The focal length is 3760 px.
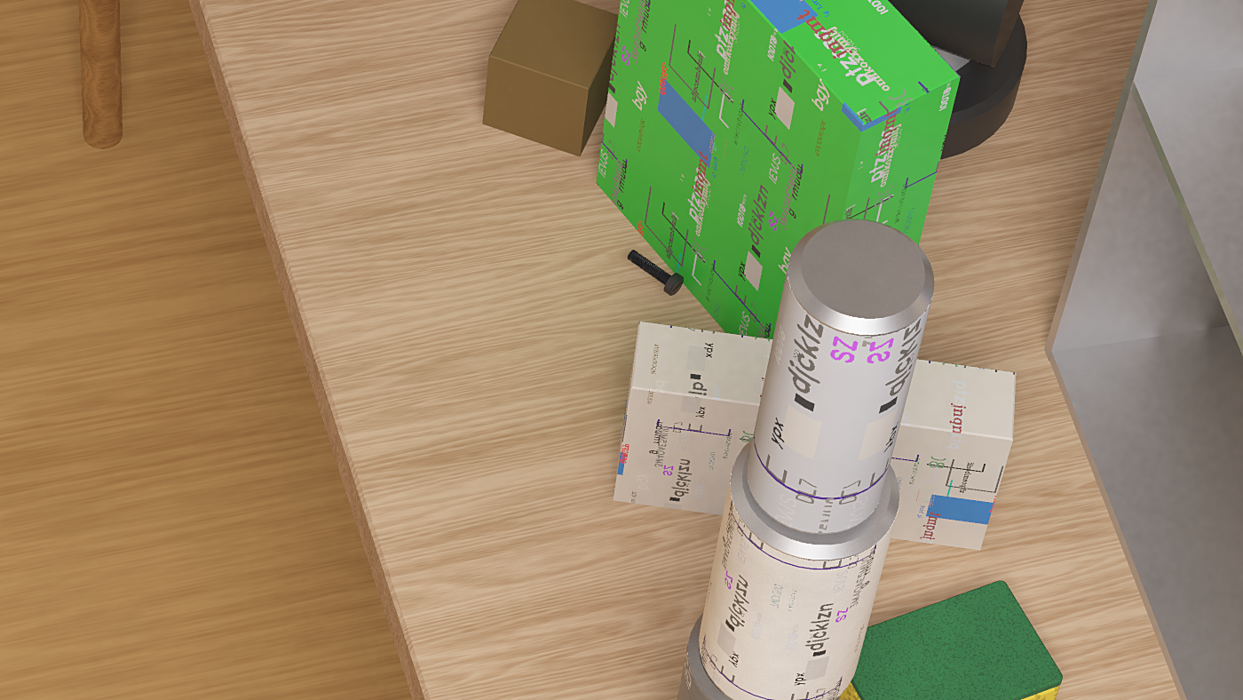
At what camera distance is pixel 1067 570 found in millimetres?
1781

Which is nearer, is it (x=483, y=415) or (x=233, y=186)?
(x=483, y=415)

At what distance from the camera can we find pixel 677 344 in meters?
1.726

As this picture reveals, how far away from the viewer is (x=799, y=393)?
1373mm

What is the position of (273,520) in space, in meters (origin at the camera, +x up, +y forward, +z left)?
(-0.114, 2.515, 0.232)

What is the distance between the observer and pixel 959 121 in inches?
74.91

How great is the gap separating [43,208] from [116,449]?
8.48 inches

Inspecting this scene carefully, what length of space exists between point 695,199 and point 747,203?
0.049 meters

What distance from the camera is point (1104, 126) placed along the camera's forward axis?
6.403 ft

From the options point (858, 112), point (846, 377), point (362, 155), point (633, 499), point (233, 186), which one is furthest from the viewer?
point (233, 186)

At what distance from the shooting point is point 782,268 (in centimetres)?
176.7

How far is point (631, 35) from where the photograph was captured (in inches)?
70.62

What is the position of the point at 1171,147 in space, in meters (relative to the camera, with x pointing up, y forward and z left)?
(0.090, 1.667, -0.244)

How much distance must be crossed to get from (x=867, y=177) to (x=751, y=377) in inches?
4.27

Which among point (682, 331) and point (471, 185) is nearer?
point (682, 331)

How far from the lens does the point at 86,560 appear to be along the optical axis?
2482mm

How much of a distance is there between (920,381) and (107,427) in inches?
37.62
